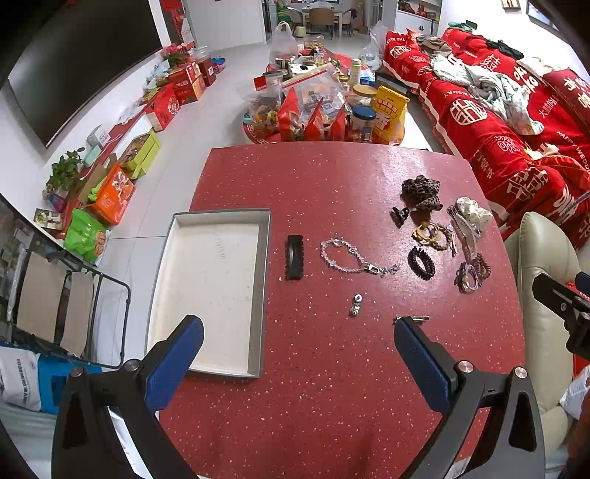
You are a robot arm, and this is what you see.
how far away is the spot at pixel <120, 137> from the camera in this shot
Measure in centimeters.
120

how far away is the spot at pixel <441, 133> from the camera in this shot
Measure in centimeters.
121

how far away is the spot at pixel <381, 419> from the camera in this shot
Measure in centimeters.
27

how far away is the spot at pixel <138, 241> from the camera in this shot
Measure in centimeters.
110

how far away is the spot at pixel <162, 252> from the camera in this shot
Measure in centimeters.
38

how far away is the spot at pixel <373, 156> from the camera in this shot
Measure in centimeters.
51

